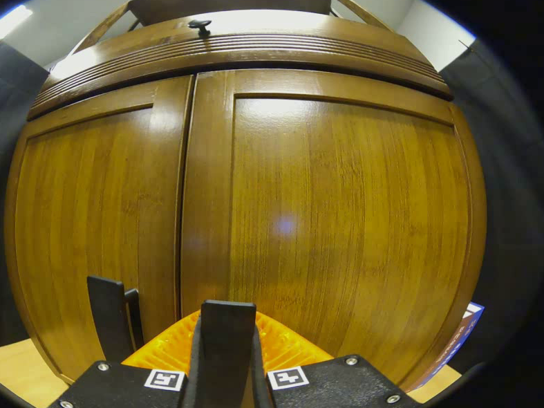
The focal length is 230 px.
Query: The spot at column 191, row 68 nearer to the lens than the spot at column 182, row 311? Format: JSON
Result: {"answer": false}
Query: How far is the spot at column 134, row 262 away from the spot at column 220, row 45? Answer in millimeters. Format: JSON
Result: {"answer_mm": 253}
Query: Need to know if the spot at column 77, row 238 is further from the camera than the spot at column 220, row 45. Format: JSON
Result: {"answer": false}
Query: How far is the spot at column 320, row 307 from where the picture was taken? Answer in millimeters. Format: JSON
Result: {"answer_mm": 147}
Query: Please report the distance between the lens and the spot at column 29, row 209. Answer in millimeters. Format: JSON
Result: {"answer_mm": 140}
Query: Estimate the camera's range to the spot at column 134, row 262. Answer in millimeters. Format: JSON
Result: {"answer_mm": 147}
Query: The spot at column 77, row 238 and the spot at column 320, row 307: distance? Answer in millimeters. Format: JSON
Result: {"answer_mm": 224}
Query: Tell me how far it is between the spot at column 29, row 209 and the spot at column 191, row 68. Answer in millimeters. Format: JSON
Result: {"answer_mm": 264}
